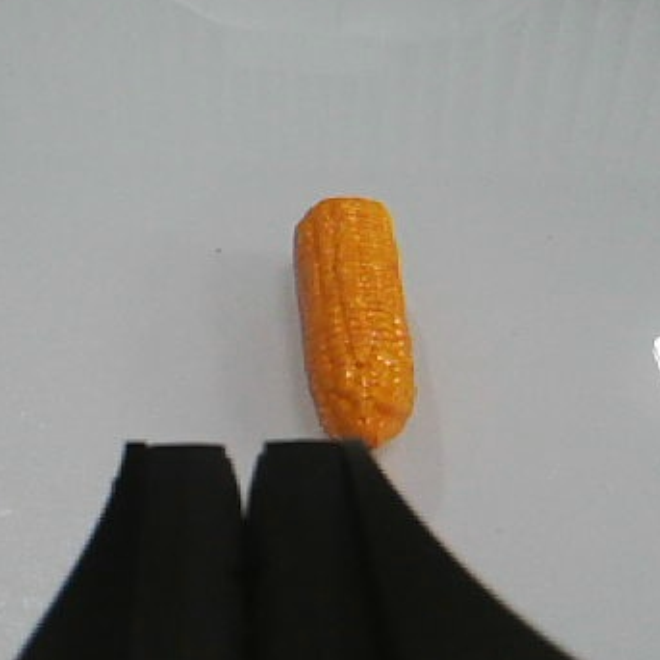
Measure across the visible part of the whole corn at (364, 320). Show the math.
Physical span ≈ 3.8 cm
Edge pixels: (303, 328), (404, 316)
Span in the image = √((404 - 303)² + (328 - 316)²) = 102 px
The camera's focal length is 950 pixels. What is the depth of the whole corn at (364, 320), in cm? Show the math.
Depth = focal length · physical span / span in the image = 950 · 3.8 / 102 = 35.4 cm
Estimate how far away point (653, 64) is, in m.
0.65
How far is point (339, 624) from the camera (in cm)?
8.5
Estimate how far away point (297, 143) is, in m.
0.55
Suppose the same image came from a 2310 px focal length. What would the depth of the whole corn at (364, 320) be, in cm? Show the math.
Depth = focal length · physical span / span in the image = 2310 · 3.8 / 102 = 86.1 cm
